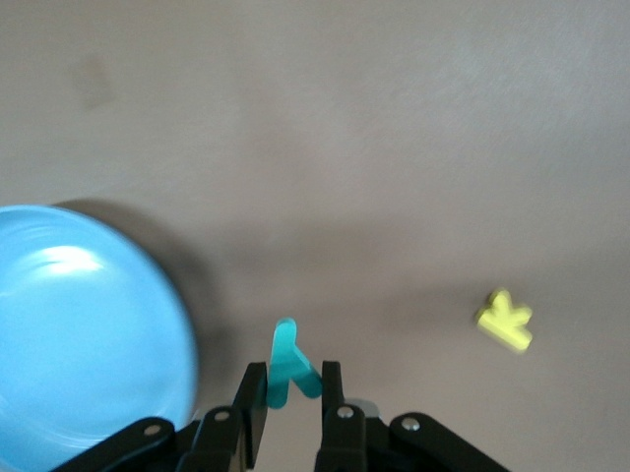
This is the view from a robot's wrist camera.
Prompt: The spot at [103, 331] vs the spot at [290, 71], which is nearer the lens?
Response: The spot at [290, 71].

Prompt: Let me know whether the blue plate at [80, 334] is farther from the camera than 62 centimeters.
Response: No.

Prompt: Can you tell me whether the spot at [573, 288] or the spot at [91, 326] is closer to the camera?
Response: The spot at [573, 288].

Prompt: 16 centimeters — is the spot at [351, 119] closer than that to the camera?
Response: No.

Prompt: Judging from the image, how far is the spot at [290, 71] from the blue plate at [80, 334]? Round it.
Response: Roughly 23 centimeters.

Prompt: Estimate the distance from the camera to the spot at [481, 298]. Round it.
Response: Roughly 23 centimeters.

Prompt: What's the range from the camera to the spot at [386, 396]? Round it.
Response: Roughly 25 centimeters.

